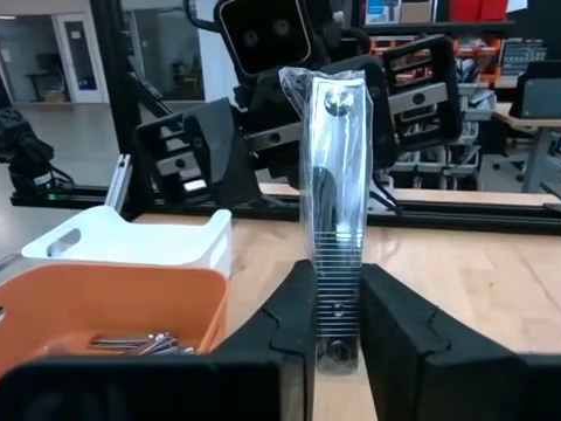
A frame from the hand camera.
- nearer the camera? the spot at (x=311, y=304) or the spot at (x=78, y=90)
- The spot at (x=311, y=304)
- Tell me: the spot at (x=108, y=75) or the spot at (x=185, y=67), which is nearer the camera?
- The spot at (x=108, y=75)
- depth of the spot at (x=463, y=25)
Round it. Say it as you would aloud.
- One hundred eighty-one centimetres
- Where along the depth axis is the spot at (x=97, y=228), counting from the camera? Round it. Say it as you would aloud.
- Forty-nine centimetres
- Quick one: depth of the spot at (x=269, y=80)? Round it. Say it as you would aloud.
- Twenty-two centimetres
